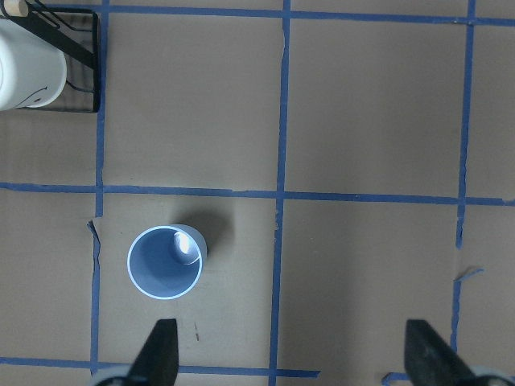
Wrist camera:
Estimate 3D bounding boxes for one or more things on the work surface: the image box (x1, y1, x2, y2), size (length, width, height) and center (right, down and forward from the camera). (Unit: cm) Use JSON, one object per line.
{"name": "blue plastic cup", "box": [127, 224, 207, 300], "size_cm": [7.8, 7.6, 9.5], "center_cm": [-9.9, 7.6, 45.1]}

